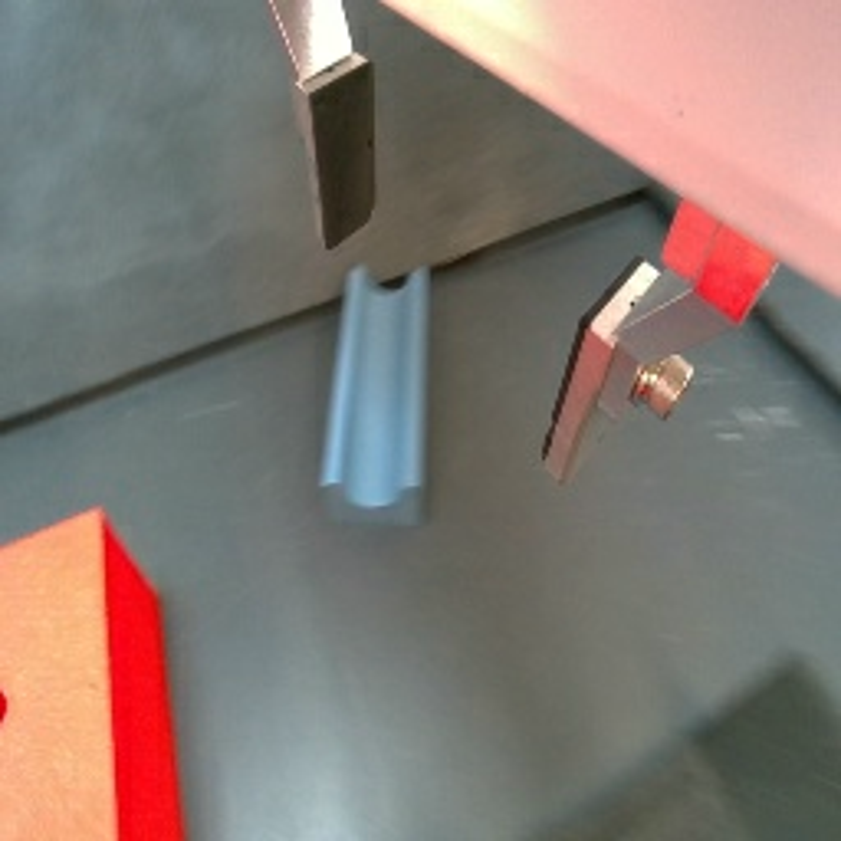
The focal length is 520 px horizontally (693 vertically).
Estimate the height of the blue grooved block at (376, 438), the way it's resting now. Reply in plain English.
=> Its top is 2.3 centimetres up.
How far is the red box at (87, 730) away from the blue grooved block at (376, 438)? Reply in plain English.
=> About 13.0 centimetres apart.
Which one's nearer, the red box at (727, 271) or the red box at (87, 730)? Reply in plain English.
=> The red box at (727, 271) is closer to the camera.
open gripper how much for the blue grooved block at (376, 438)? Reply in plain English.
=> 4.0 centimetres, roughly.
